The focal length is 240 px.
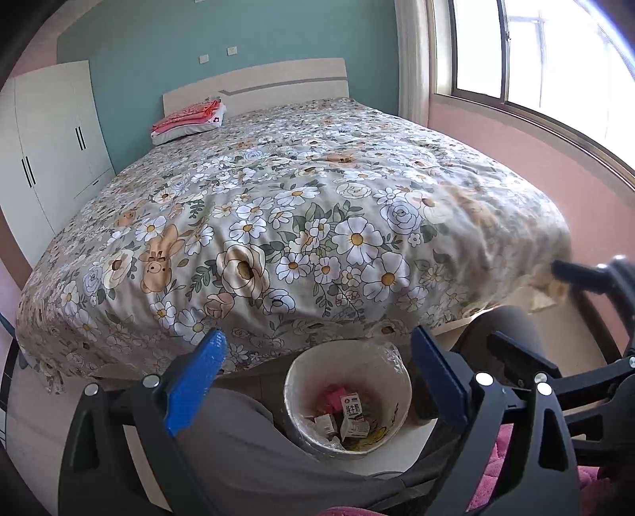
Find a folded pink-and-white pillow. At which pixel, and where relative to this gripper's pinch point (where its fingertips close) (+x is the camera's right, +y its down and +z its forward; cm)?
(187,121), offset (-105.8, -116.6, 134.4)

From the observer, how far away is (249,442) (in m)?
0.231

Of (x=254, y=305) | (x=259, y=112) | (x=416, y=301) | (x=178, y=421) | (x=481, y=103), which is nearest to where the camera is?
(x=178, y=421)

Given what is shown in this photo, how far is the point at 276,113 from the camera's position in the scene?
1.642 m

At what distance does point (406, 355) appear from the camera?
73.7 cm

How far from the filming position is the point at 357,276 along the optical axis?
1.171 feet

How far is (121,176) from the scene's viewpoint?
3.353 feet

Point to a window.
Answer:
[556, 60]

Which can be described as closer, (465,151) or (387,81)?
(465,151)

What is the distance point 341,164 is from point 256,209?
0.274m

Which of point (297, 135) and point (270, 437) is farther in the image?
point (297, 135)

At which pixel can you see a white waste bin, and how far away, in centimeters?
(314, 367), 53.1 centimeters

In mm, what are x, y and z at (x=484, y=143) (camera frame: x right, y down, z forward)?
(1122, -824, 1230)

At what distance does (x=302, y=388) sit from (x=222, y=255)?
1.209 feet

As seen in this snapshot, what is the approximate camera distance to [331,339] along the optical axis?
0.496 metres

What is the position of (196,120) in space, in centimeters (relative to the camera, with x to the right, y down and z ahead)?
(-97.8, -113.2, 148.9)

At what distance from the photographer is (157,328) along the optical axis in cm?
33.4

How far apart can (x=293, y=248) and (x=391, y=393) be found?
0.409 meters

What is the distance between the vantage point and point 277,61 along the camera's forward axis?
1.645 meters

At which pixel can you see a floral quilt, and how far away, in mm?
[318, 222], 377 mm

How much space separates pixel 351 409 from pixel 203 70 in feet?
8.813

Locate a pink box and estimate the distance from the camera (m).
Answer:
(332, 397), 0.613 m
